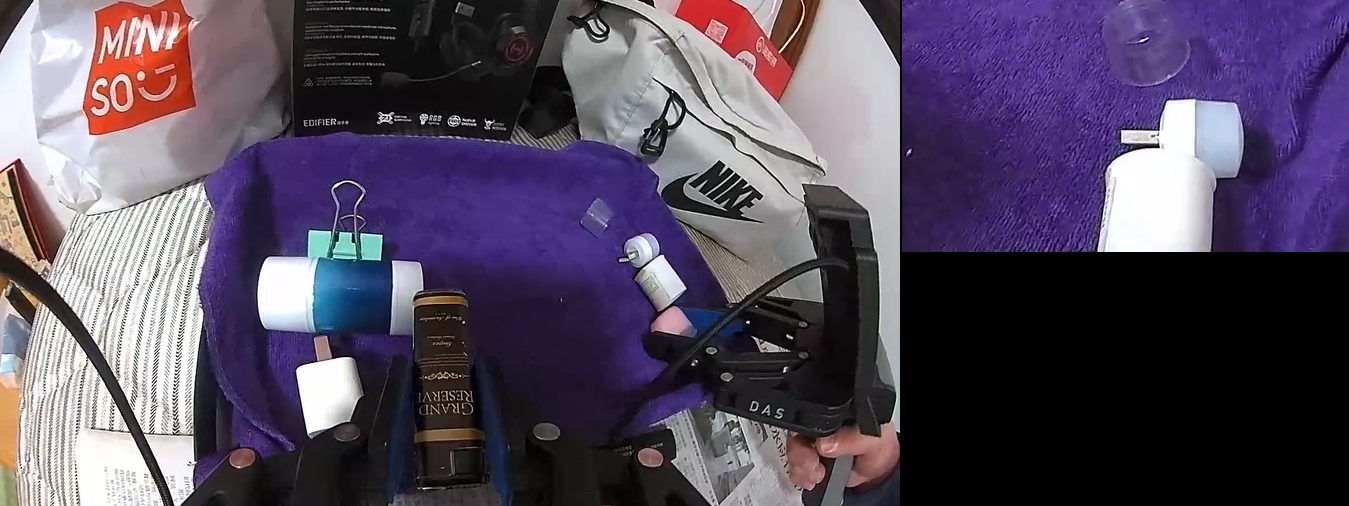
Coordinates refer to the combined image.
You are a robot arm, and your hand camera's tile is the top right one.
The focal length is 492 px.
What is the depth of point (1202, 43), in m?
0.17
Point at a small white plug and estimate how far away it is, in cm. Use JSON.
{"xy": [1208, 133], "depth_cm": 12.9}
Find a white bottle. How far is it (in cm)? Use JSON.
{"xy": [1157, 225], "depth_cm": 11.1}
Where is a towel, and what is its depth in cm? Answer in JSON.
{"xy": [941, 6], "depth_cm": 20.0}
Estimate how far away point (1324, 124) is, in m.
0.14
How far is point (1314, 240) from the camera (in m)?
0.12
